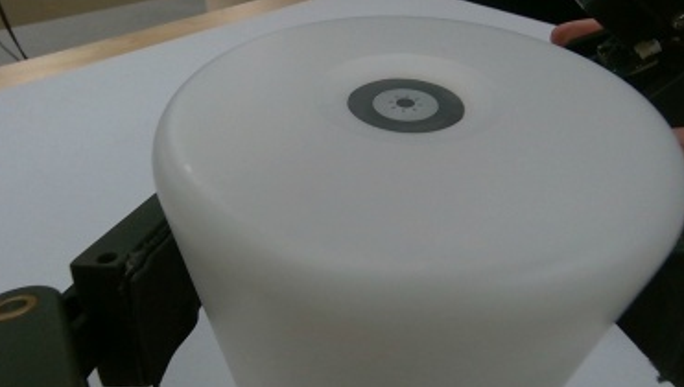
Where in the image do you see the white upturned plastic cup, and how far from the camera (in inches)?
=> (419, 209), 2.0 inches
